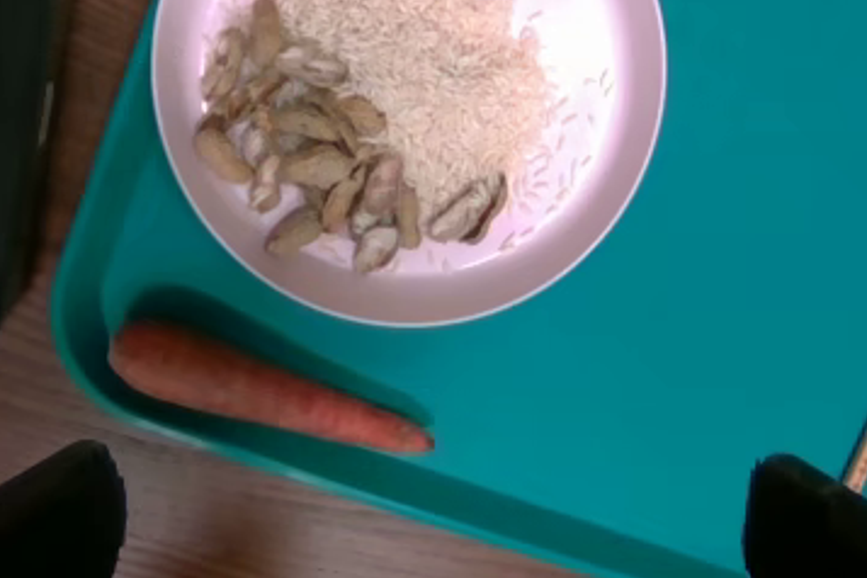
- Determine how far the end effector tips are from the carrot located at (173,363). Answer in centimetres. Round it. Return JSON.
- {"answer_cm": 21}
